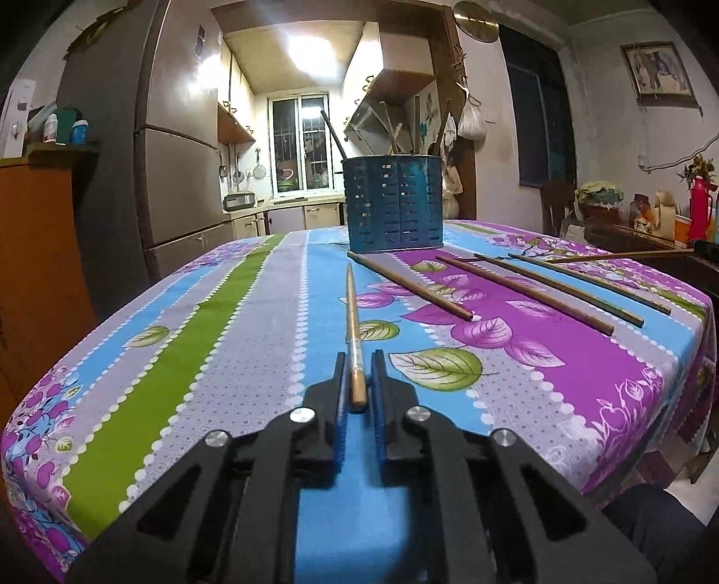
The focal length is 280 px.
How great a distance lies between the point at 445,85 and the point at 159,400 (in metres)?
1.894

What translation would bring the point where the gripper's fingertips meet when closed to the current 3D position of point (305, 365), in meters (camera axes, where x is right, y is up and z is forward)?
(-0.029, -0.001, 0.012)

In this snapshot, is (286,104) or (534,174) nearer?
(534,174)

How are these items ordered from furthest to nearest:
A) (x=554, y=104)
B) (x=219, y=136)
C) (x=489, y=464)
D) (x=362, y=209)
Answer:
(x=219, y=136), (x=554, y=104), (x=362, y=209), (x=489, y=464)

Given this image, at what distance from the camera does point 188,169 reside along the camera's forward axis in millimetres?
739

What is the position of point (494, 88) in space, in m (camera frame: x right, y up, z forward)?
(0.813, 1.269, 1.166)

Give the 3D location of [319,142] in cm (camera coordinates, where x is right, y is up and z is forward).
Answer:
(-54.1, 203.0, 317.8)

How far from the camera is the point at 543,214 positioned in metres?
1.508

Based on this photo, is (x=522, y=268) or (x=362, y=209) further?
(x=362, y=209)

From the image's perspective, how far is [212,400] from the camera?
11.3cm

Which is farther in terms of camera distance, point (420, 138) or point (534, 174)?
point (420, 138)

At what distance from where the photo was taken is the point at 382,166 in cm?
35.2

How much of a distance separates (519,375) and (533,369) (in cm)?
1.1

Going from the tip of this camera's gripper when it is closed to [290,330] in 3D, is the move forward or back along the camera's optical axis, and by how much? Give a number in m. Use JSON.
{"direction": "forward", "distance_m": 0.050}

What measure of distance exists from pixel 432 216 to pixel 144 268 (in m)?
0.746

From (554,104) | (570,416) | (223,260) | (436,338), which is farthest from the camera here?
(554,104)

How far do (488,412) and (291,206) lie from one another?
306.2cm

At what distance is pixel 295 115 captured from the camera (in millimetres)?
2942

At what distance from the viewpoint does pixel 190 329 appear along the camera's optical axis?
187mm

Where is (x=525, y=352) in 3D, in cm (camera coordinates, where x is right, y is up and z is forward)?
(9.1, -3.1, 13.1)

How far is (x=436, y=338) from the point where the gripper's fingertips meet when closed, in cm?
5.3

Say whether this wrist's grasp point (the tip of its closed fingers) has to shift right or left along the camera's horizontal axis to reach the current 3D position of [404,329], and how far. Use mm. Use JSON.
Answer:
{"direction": "right", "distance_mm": 28}

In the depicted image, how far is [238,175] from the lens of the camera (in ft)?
9.667

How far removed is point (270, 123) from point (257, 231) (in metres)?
1.805

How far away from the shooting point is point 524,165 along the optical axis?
1.425m

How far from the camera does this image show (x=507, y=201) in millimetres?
1432

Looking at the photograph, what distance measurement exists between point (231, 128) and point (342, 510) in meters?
2.976
